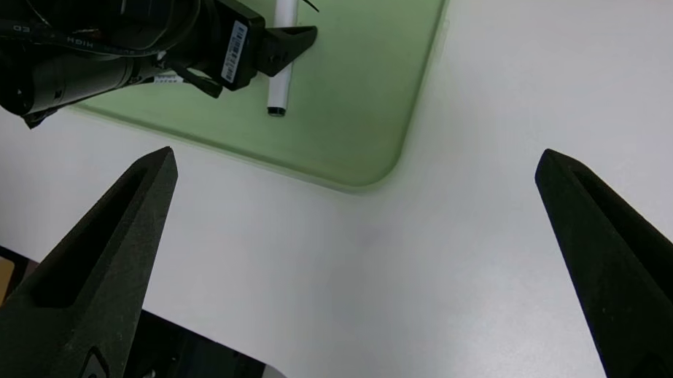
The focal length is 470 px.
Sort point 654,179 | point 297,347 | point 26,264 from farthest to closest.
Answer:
1. point 26,264
2. point 297,347
3. point 654,179

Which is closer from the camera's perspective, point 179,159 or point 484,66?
point 484,66

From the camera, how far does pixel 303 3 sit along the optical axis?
1.218ft

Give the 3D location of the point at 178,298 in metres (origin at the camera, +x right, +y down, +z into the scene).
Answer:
(-0.128, 0.089, 0.377)

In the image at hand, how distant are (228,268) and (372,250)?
0.12 meters

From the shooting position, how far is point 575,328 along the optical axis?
0.31m

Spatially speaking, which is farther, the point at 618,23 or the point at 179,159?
the point at 179,159

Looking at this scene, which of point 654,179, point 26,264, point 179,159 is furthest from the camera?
point 26,264

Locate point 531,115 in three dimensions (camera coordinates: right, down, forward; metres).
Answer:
(0.133, -0.050, 0.329)

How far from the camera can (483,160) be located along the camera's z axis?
0.33 m

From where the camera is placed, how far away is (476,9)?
1.126ft

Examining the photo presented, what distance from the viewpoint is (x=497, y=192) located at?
1.082 feet

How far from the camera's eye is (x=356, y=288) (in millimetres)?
346

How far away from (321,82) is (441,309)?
18.8 cm

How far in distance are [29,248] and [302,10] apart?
1.058ft

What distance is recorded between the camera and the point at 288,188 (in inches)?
14.32

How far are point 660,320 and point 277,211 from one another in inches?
12.12

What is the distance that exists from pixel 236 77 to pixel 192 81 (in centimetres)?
2.8

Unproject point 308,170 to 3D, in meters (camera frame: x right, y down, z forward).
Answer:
(-0.021, -0.014, 0.359)

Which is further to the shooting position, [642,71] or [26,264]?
[26,264]

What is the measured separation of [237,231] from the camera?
1.215 ft

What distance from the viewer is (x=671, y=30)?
0.31 m

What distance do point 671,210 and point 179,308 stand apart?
35.5 cm
